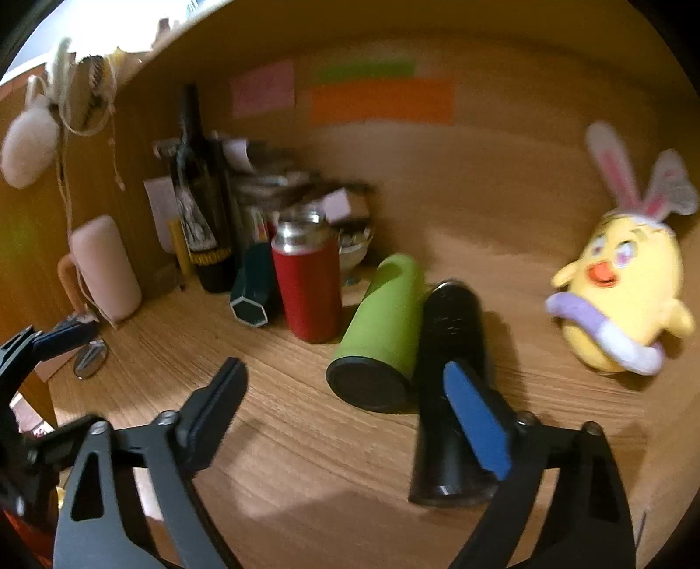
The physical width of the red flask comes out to 5.8 cm.
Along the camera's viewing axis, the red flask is 22.2 cm out.
